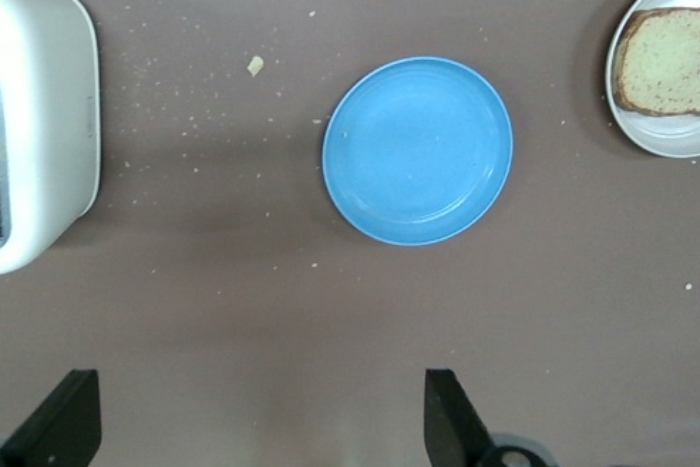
**Question:** Taking max over x of the image's centre point and the toaster, which would be picked, the object or the centre?
**Answer:** the centre

**Question:** Taking rightward in the camera view as positive, is the sideways position of the toaster minus that of the gripper negative or positive?
**Answer:** negative

